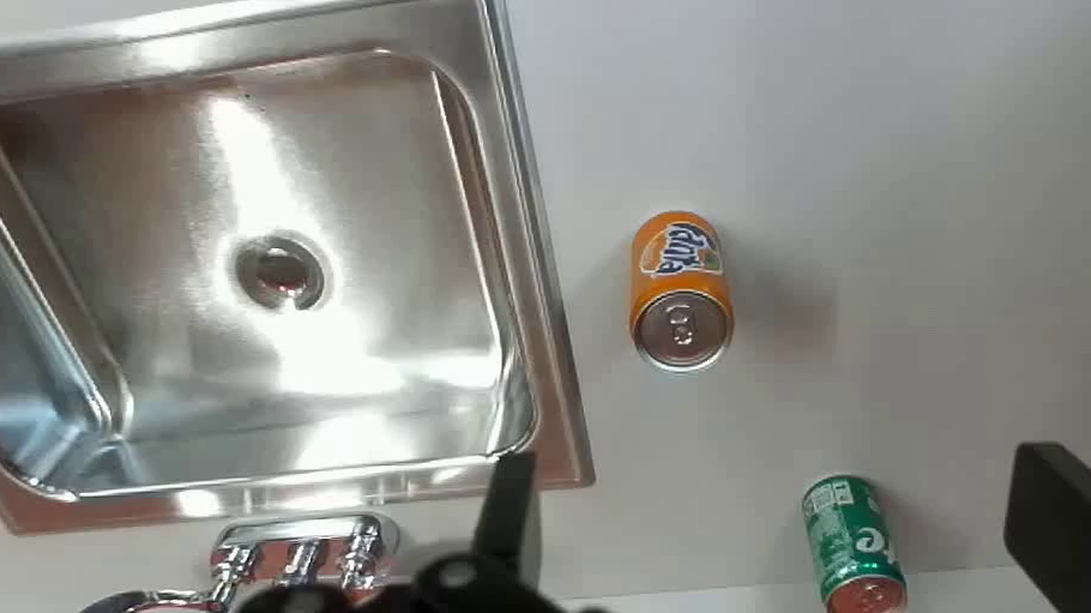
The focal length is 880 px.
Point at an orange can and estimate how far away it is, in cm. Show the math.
Location: (681, 292)
Opposite edges: (631, 292), (729, 292)
Size in pixels = 729 - 631 = 98 px
True size: about 5.4 cm
Depth = focal length * true size / size in pixels = 880 * 5.4 / 98 = 48.5 cm
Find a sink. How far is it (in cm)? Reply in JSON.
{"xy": [374, 226], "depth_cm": 66.7}
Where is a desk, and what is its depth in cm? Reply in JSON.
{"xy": [974, 260], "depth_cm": 55.8}
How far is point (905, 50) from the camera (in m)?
0.488
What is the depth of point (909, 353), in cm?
59.9
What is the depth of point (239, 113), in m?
0.621
